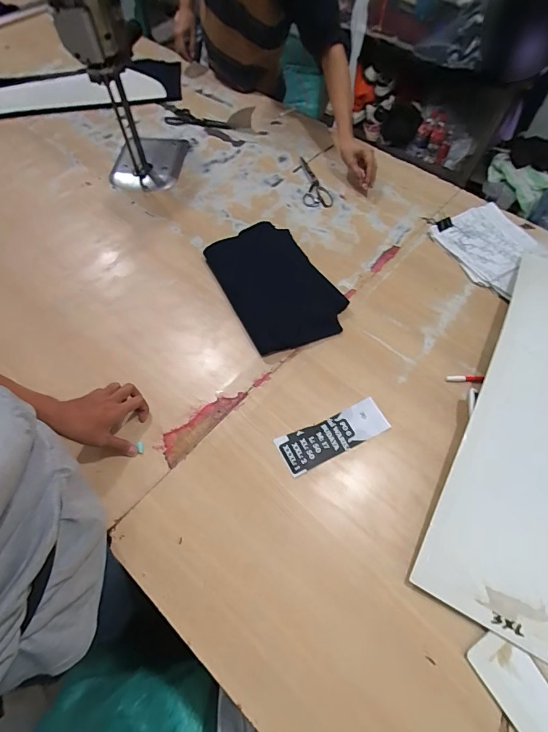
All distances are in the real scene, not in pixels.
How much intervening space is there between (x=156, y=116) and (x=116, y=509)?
125.6cm

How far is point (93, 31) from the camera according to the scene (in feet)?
2.593

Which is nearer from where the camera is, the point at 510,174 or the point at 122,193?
the point at 122,193

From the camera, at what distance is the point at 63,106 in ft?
4.093

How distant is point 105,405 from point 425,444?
57.2cm

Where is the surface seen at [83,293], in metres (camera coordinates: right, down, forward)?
(-0.436, -0.166, 0.840)

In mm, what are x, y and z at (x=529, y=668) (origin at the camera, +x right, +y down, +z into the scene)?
(357, 422, 495)

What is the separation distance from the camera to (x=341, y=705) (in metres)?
0.478

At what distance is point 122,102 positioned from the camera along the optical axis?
998 mm

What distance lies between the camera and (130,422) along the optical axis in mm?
681

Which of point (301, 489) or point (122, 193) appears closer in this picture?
point (301, 489)

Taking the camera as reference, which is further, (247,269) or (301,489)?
(247,269)

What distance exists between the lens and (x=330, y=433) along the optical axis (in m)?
0.671

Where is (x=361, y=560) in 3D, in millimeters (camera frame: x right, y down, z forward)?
(139, 308, 566)

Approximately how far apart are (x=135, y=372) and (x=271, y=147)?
2.799 feet

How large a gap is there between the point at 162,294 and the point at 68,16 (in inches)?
22.81

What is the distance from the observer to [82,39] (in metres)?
0.784

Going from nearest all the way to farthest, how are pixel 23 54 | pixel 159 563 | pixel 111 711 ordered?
pixel 159 563 < pixel 111 711 < pixel 23 54

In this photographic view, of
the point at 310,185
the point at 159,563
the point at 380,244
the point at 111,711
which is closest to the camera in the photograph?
the point at 159,563

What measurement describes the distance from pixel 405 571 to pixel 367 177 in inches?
35.97

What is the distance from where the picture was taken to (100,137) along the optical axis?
3.903 feet

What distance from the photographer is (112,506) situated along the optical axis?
23.82 inches

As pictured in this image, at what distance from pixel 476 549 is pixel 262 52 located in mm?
1377
